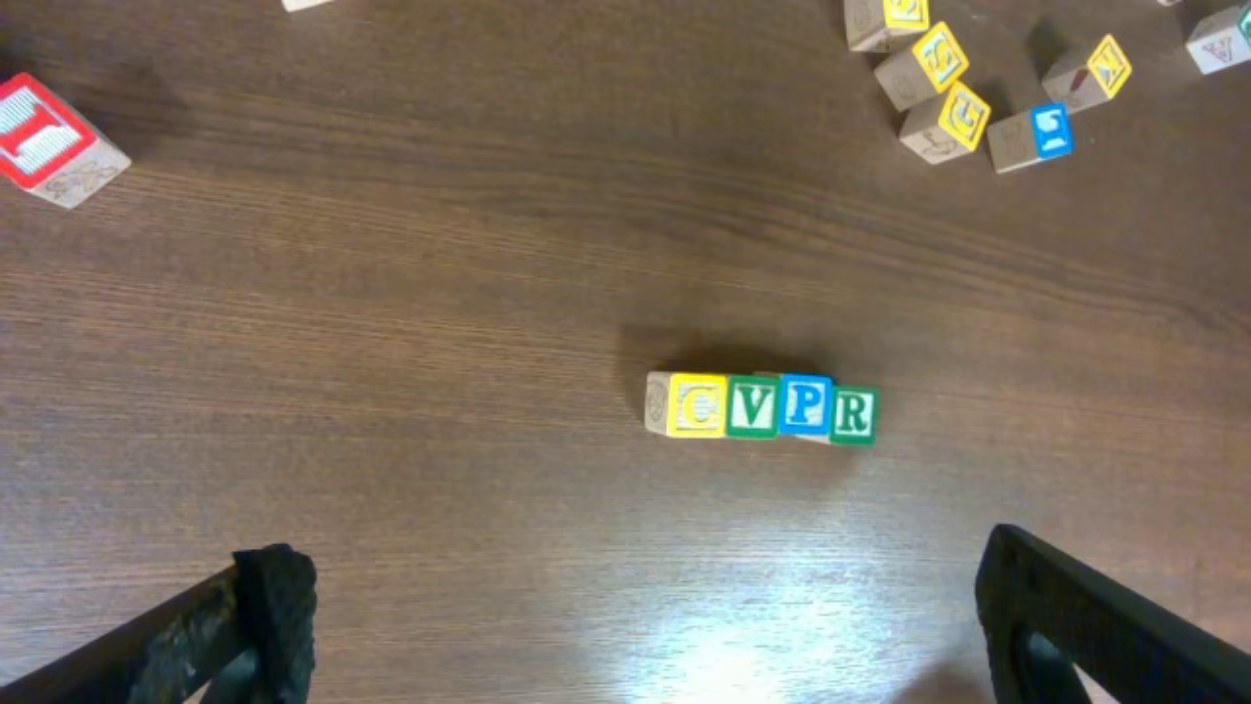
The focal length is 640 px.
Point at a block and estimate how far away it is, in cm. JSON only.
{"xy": [923, 69], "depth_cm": 34.7}
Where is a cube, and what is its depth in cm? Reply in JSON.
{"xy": [1031, 137], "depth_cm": 38.1}
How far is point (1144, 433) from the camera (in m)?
0.456
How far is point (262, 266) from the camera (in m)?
0.266
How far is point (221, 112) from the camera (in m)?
0.260
